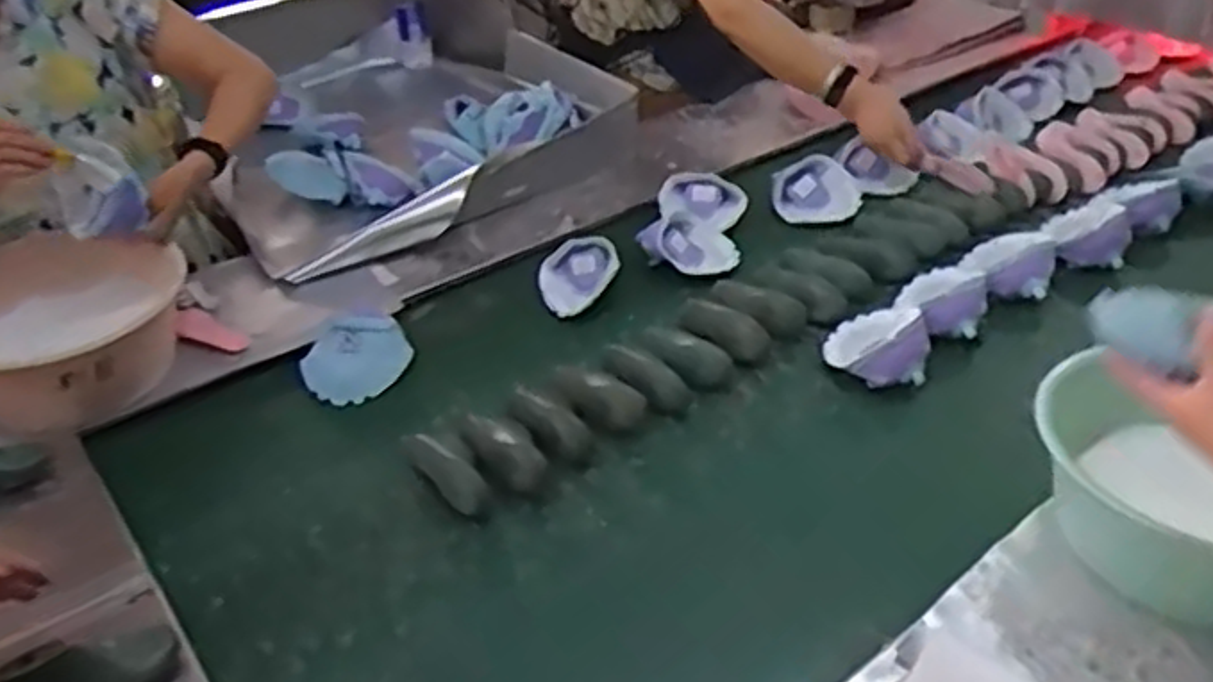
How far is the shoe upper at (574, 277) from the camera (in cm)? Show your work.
Edges: (544, 303), (613, 243)
True size ≈ 13.2 cm
Size in the image = √((613 − 544)² + (303 − 243)²) = 91 px
Focal length ≈ 1010 px
Depth = focal length × true size / size in the image = 1010 × 13.2 / 91 = 146.5 cm
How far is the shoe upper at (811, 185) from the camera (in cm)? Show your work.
Edges: (771, 191), (861, 192)
True size ≈ 14.8 cm
Size in the image = √((861 − 771)² + (192 − 191)²) = 90 px
Depth = focal length × true size / size in the image = 1010 × 14.8 / 90 = 166.1 cm
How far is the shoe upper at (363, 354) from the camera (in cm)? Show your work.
Edges: (300, 360), (412, 359)
True size ≈ 14.7 cm
Size in the image = √((412 − 300)² + (360 − 359)²) = 112 px
Depth = focal length × true size / size in the image = 1010 × 14.7 / 112 = 132.6 cm
